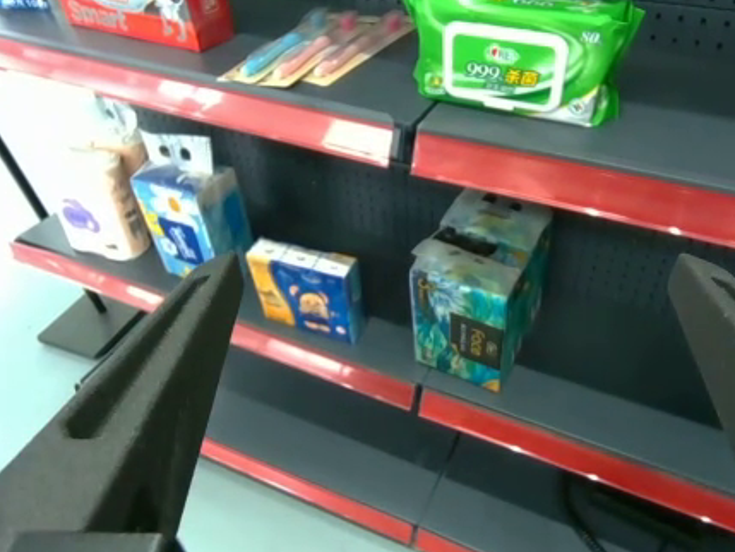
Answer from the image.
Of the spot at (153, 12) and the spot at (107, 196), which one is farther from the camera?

the spot at (107, 196)

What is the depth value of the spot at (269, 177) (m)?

1.048 m

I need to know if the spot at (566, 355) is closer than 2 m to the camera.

yes

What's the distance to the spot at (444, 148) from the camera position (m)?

0.528 m

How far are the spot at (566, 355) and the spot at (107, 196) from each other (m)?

0.756 m

